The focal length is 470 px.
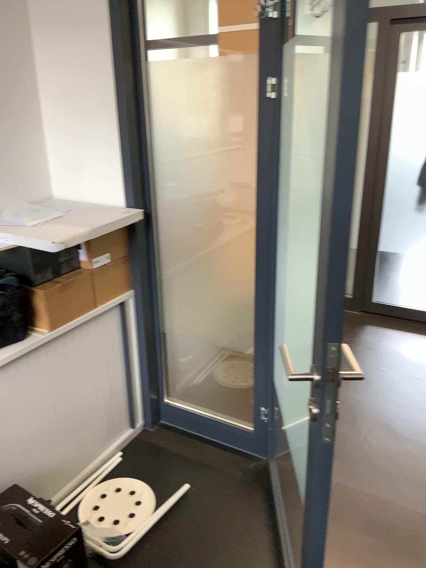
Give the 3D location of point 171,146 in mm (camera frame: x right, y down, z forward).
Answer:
(-175, -558, 2006)

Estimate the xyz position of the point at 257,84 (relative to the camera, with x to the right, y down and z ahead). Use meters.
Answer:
(0.16, -0.69, 1.68)

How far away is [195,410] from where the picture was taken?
7.87 ft

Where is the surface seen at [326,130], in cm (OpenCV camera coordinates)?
(21, -27, 85)

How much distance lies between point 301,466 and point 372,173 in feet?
8.13

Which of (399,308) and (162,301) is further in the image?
(399,308)

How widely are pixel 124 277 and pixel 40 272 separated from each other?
1.44 ft

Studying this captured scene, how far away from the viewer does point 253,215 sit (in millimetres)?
1904

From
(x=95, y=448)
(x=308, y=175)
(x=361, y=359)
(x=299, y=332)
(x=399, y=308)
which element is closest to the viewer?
(x=299, y=332)

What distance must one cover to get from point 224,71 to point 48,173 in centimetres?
97

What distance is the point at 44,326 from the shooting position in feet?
5.88

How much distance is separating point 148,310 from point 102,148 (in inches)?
30.5

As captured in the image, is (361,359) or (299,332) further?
(361,359)

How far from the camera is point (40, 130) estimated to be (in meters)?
2.16

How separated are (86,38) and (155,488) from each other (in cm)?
191

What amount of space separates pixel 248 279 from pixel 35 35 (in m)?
1.39

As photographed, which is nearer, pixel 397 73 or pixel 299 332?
pixel 299 332

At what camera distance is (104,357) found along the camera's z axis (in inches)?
84.4

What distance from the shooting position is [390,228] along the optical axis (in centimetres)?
347

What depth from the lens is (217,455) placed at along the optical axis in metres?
2.26

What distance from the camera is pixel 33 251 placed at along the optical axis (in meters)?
1.80

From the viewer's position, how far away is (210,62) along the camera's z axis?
179 cm

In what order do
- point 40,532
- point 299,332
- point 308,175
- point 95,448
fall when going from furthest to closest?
point 95,448 → point 308,175 → point 40,532 → point 299,332
